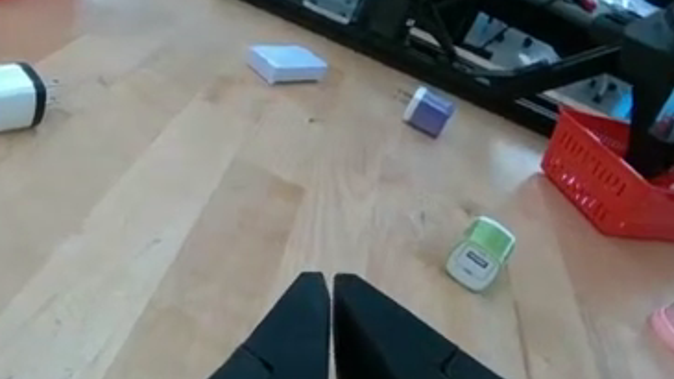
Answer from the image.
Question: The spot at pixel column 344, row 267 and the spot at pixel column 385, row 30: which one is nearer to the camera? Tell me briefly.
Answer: The spot at pixel column 344, row 267 is nearer.

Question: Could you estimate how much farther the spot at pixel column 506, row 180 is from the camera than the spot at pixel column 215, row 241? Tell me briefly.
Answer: 207 mm, approximately.

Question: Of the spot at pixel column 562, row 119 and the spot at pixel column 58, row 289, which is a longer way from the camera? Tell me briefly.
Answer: That's the spot at pixel column 562, row 119.

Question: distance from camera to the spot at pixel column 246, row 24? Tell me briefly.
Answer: Estimated at 546 mm.

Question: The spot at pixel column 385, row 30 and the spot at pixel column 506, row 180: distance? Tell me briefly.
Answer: I get 208 mm.

